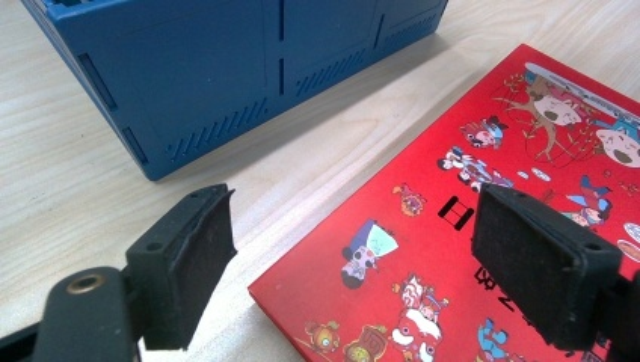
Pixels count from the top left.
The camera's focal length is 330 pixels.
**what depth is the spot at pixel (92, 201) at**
160 millimetres.

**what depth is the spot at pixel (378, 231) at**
141 millimetres.

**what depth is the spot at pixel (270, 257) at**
154 millimetres.

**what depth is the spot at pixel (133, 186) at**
167 millimetres.

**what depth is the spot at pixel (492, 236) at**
87 millimetres.

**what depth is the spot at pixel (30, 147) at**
173 millimetres.

